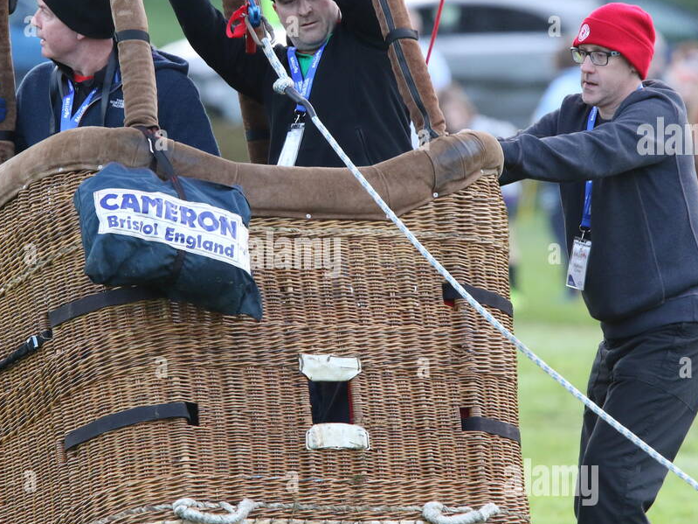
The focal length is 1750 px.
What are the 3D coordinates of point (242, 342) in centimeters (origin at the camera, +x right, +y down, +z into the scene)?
(-28, 21, 459)

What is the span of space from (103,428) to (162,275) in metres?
0.46

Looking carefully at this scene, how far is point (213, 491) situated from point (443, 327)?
31.5 inches

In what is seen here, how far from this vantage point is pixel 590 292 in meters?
5.45

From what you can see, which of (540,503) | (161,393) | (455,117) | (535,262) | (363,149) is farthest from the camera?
(535,262)

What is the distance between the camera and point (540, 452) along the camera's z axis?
938cm

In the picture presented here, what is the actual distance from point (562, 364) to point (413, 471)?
7424 millimetres

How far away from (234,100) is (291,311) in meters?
14.5

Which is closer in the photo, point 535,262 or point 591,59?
point 591,59

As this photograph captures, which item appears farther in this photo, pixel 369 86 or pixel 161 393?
pixel 369 86

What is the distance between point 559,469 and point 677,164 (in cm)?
330

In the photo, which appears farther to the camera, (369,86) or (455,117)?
(455,117)

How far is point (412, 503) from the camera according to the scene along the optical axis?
15.1ft

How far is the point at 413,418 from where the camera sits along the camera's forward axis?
15.4 feet

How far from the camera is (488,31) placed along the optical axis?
2063 cm

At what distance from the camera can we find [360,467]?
4607 mm

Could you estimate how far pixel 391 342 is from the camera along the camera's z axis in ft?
15.5

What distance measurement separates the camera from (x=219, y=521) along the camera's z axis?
4.37 m

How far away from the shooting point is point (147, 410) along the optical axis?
4479 millimetres

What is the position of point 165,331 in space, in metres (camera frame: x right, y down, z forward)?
(-0.47, 0.18, 4.52)

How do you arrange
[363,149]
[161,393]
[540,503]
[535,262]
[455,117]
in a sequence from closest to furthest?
[161,393] → [363,149] → [540,503] → [455,117] → [535,262]

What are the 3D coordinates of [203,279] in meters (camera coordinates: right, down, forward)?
(-0.36, 0.04, 4.39)

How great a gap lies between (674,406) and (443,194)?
42.3 inches
